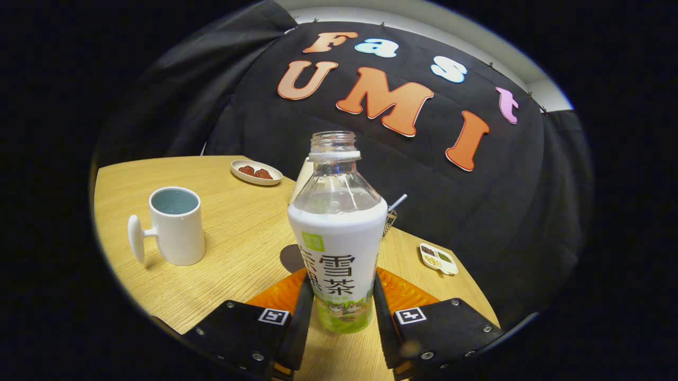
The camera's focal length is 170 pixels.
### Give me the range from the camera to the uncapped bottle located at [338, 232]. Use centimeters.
roughly 7.8 cm

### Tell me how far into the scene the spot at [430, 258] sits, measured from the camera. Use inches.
roughly 16.2 in

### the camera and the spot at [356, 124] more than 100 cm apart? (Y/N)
N

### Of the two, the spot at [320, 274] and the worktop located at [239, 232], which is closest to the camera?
the spot at [320, 274]

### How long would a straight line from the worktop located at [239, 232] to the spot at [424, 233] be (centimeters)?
roughly 66.0 cm

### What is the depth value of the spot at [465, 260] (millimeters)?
roughly 635 mm

